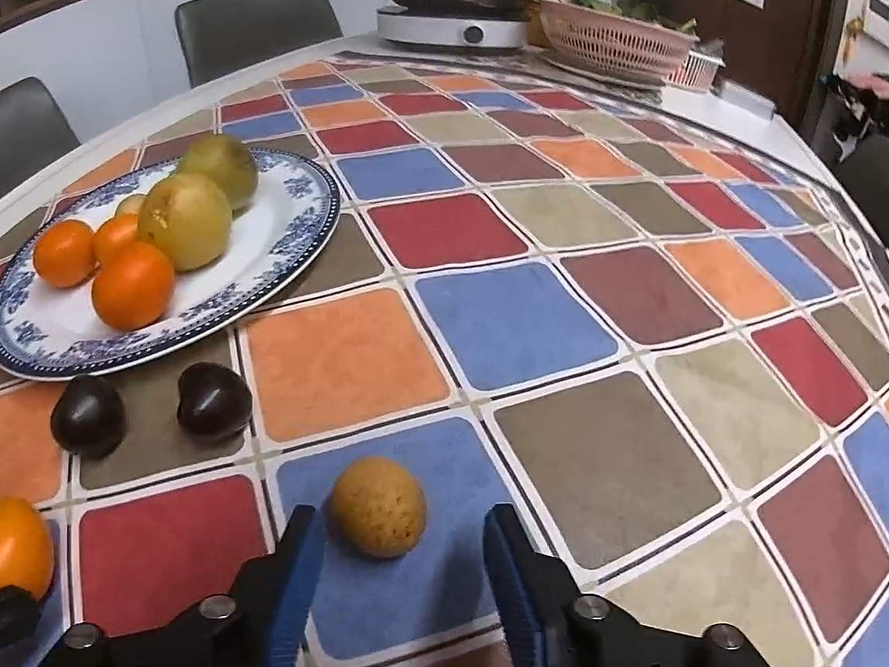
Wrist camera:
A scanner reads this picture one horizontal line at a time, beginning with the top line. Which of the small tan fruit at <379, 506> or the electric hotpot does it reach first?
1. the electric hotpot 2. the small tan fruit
1

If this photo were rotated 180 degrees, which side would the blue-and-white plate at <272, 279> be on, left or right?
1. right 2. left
1

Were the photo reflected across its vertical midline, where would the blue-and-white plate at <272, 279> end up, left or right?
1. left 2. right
2

